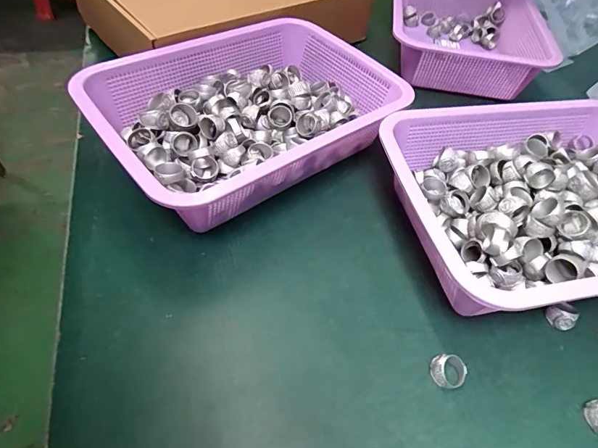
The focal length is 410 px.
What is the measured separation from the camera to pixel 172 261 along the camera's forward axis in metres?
0.364

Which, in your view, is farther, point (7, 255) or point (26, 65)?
point (26, 65)

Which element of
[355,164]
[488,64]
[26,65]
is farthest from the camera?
[26,65]

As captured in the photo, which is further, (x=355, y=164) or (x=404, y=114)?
(x=355, y=164)

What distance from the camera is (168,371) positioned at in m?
0.309

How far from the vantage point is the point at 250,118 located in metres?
0.433

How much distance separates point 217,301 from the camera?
34.7 centimetres

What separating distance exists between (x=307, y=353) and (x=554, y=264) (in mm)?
227

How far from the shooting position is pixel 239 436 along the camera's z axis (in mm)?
283

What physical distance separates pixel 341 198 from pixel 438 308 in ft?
0.479

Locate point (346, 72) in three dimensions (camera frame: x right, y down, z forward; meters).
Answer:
(0.058, -0.186, 0.490)

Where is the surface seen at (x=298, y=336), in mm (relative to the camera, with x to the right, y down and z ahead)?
(0, 90, 331)

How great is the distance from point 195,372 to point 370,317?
0.147 m

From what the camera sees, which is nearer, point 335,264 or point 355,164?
point 335,264

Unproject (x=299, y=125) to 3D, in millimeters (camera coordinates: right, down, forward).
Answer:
(1, -106, 433)

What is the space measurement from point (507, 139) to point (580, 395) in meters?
0.265

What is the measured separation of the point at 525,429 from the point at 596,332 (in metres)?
0.122

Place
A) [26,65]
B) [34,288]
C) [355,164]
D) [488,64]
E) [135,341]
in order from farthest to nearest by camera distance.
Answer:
[26,65]
[34,288]
[488,64]
[355,164]
[135,341]

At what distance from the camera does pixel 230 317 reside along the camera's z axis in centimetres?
34.0

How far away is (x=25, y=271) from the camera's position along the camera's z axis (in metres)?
1.159

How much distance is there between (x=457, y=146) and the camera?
44.0cm

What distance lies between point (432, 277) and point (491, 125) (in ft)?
0.611

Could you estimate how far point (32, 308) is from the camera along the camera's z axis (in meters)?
1.131
